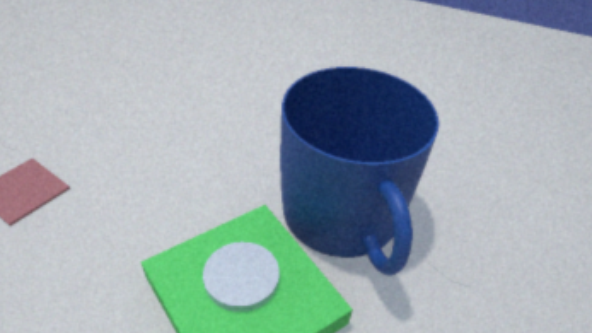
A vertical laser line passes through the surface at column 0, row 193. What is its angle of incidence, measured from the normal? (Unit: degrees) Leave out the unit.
0

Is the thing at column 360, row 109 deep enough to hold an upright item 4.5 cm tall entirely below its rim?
yep

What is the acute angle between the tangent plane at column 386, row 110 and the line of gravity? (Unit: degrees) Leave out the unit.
1

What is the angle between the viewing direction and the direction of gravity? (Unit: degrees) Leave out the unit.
46

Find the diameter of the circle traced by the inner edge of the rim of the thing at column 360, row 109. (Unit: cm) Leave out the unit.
9.1

